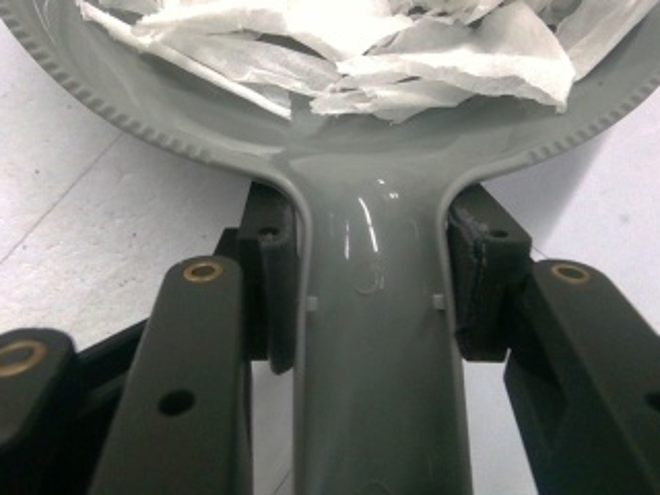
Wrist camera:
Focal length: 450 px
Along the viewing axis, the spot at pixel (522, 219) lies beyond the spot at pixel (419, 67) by 2.0 centimeters.
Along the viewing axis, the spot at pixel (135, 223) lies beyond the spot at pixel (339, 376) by 3.7 centimeters.
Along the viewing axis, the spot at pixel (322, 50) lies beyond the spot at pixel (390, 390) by 2.9 centimeters.
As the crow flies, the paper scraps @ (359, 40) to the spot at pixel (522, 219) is 6.7 centimeters.
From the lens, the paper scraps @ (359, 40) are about 11.1 centimeters away.
